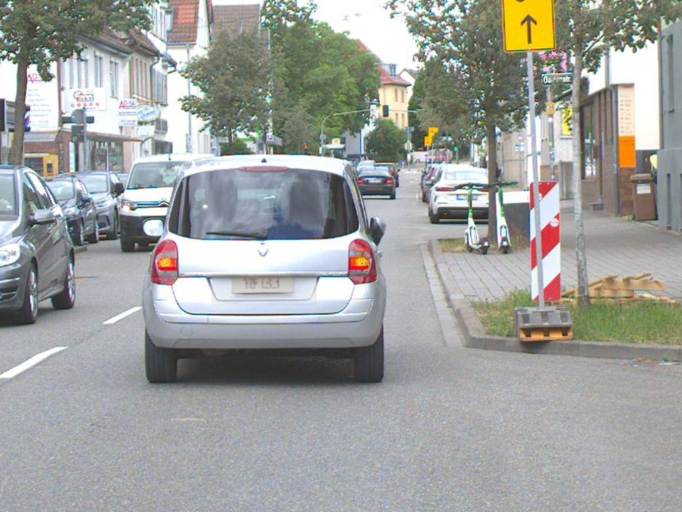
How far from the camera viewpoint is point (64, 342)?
68.5 feet

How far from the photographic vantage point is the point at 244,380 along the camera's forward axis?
1707 centimetres

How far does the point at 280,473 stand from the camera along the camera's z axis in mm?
11956

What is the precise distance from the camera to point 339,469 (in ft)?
40.1

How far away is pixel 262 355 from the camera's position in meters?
16.8

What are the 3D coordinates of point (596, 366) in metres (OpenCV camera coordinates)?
(1.90, 0.81, 18.48)

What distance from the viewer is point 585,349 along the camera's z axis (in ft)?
65.2

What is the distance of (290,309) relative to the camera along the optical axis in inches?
636

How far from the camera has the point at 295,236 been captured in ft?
53.2

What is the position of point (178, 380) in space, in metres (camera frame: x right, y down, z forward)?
(-1.09, 0.82, 16.60)

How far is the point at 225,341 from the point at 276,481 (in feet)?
14.2

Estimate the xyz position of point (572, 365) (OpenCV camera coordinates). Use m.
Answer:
(1.70, 0.80, 18.31)

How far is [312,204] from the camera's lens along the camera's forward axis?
16280 mm
